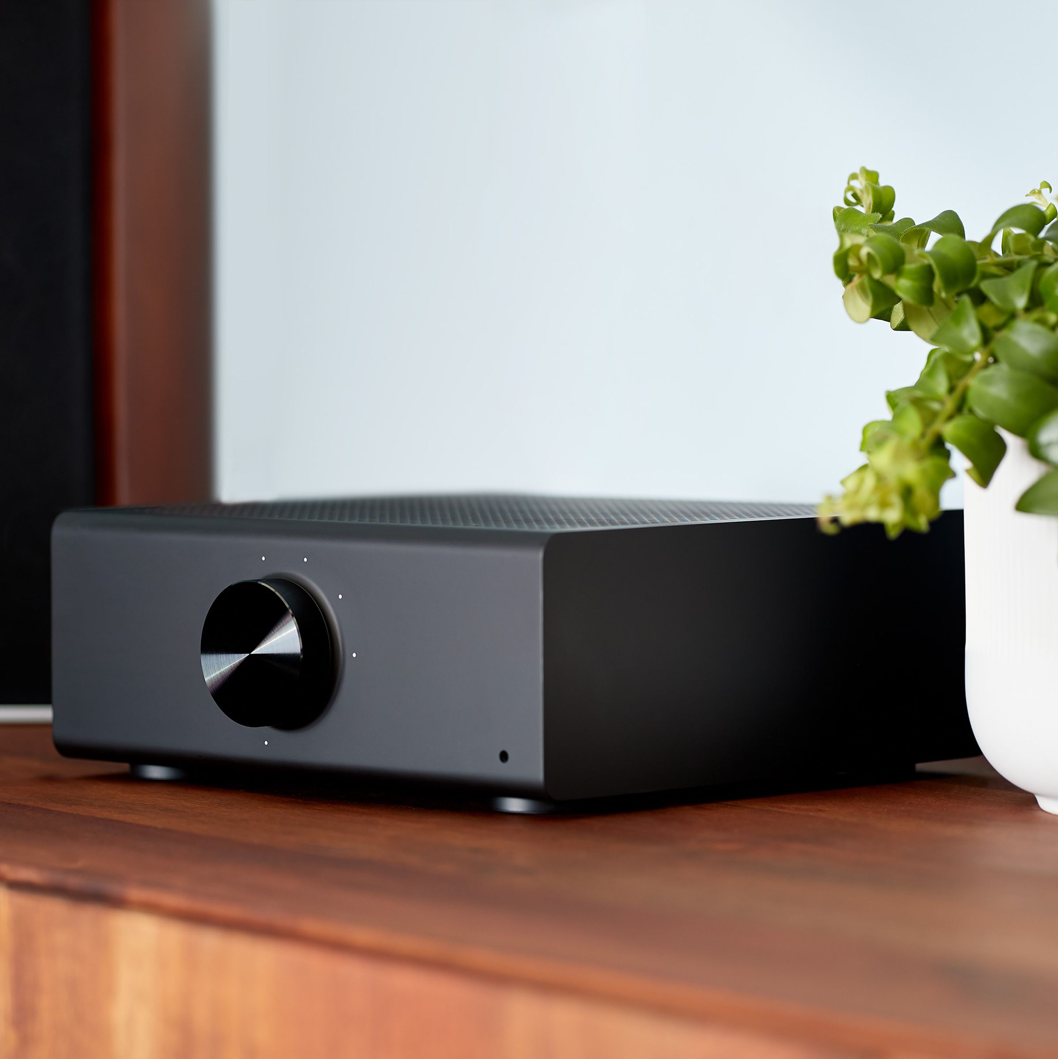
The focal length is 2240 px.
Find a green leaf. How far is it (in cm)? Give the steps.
Position in the image: (976, 445)
Endpoints: (956, 415), (995, 473)
Apparent size = √((995 - 956)² + (473 - 415)²) = 70 px
Actual size ≈ 2.3 cm
Distance = focal length · actual size / apparent size = 2240 · 2.3 / 70 = 73.6 cm
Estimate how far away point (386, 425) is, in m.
1.27
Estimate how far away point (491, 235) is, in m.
1.22
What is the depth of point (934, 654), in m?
0.91
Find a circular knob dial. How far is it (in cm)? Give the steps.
Position in the image: (268, 655)
Endpoints: (246, 581), (289, 727)
Apparent size = √((289 - 246)² + (727 - 581)²) = 152 px
Actual size ≈ 5.8 cm
Distance = focal length · actual size / apparent size = 2240 · 5.8 / 152 = 85.5 cm
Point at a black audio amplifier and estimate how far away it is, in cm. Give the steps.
Position in the image: (509, 642)
Endpoints: (58, 635), (960, 655)
Apparent size = √((960 - 58)² + (655 - 635)²) = 902 px
Actual size ≈ 34.5 cm
Distance = focal length · actual size / apparent size = 2240 · 34.5 / 902 = 85.7 cm
